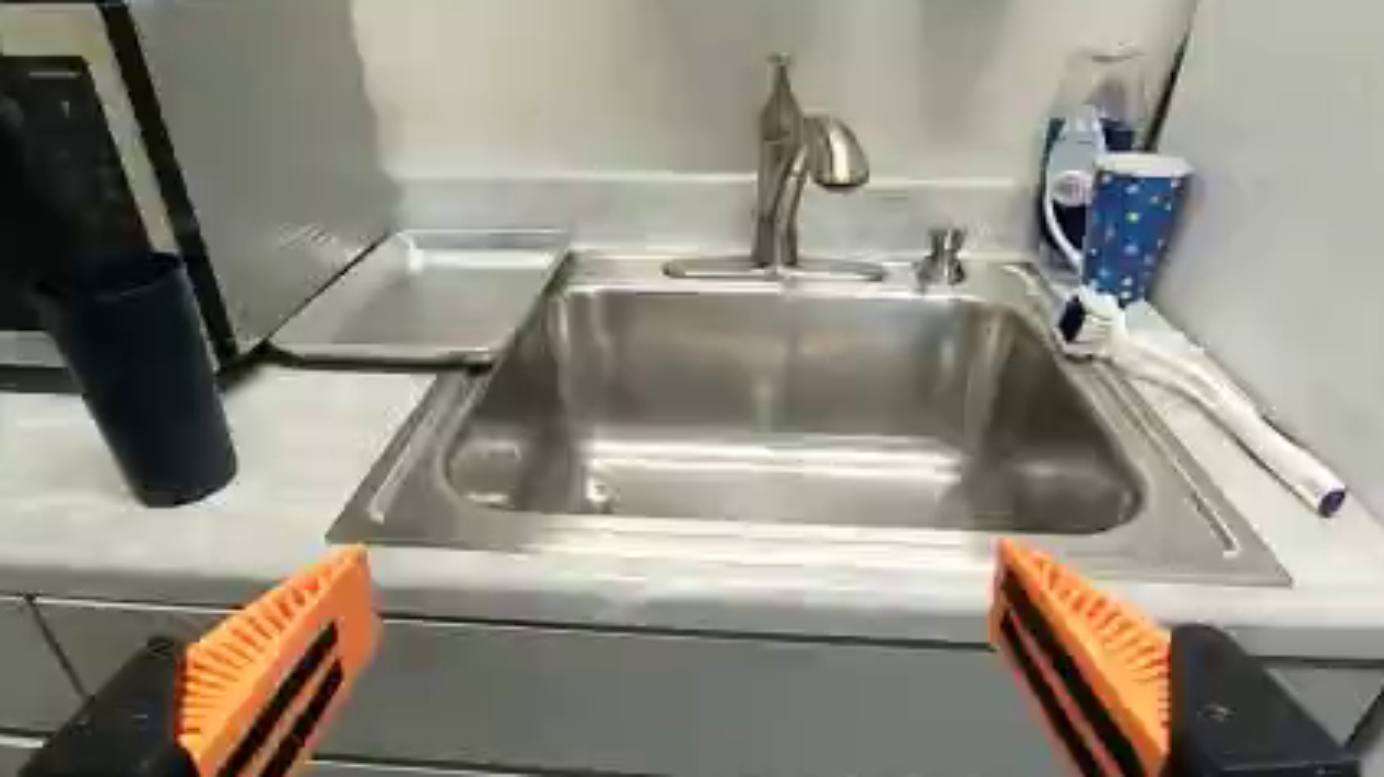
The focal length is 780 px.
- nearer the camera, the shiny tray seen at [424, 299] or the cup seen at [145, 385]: cup
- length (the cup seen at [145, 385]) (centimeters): 17
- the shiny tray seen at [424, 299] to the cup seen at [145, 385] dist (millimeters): 328
